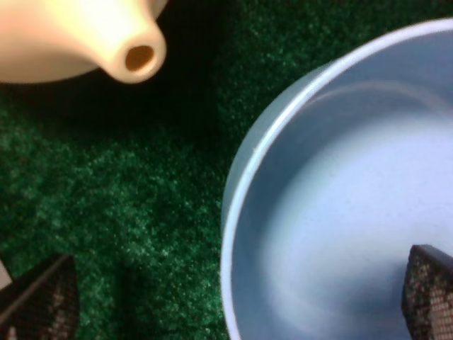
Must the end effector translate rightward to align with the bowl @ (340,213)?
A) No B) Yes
B
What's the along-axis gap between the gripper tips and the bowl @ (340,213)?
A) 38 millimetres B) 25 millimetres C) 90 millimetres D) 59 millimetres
A
